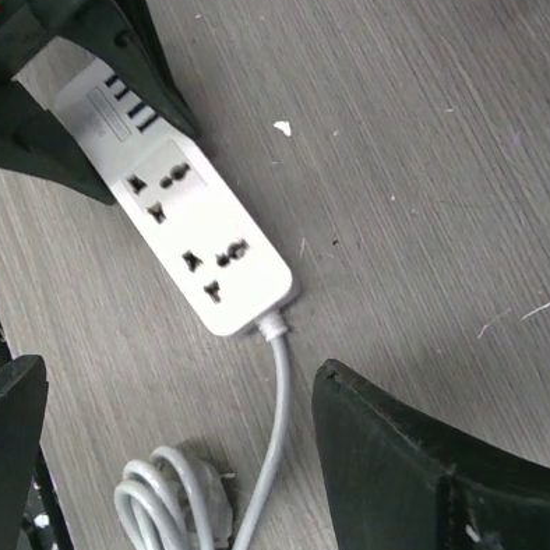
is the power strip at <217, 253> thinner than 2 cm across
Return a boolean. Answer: false
